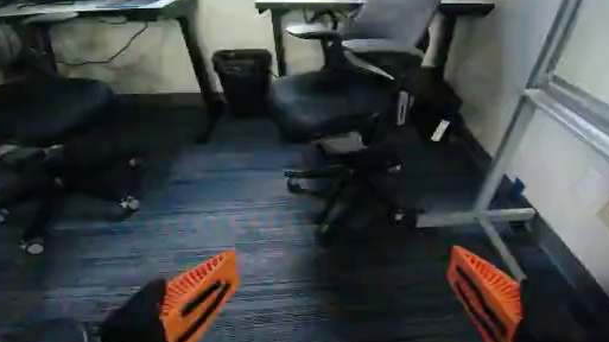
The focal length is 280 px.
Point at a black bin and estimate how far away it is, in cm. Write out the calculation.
Position in the image: (245, 77)
Edges: (241, 49), (241, 118)
Span in pixels = 118 - 49 = 69 px
Actual span: about 45.4 cm
Depth = focal length * actual span / span in pixels = 280 * 45.4 / 69 = 184.2 cm
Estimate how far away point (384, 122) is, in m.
1.004
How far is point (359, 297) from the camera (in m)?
1.026
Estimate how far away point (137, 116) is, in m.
2.014
